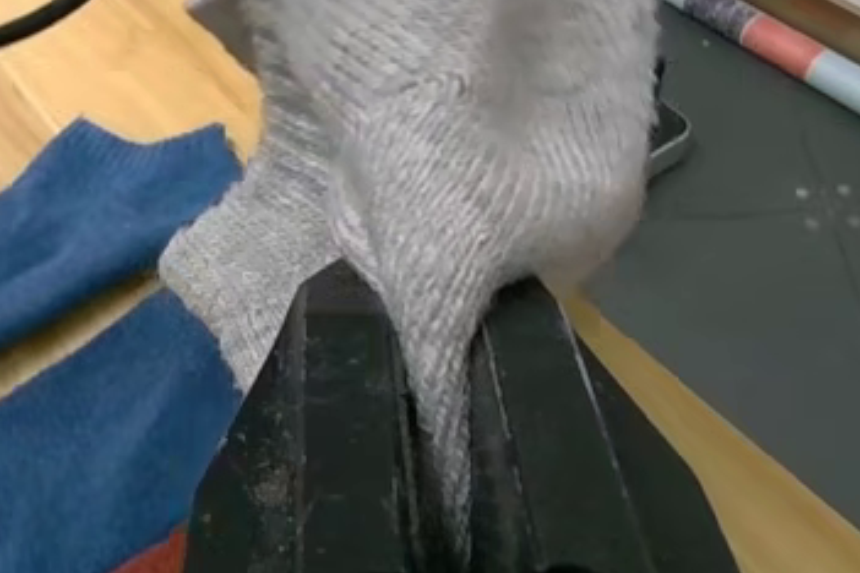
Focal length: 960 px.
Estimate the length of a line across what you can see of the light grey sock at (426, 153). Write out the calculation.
Real span ≈ 4.0 cm
Opposite edges: (269, 123), (639, 194)
Span in the image = sqrt((639 - 269)^2 + (194 - 123)^2) = 377 px
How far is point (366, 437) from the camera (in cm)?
6.4
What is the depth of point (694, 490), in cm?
6.4
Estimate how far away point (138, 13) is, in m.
0.48
